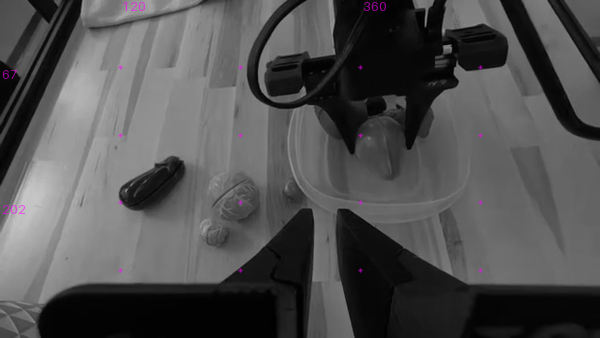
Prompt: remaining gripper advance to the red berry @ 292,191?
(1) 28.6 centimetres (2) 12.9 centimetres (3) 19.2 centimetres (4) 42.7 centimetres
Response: 3

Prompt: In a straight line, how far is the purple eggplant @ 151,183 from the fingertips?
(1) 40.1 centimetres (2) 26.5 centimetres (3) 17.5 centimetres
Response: 2

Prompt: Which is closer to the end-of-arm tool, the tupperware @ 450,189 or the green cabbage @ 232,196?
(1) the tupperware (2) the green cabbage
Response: 2

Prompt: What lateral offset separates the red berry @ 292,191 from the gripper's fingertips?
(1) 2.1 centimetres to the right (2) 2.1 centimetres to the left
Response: 2

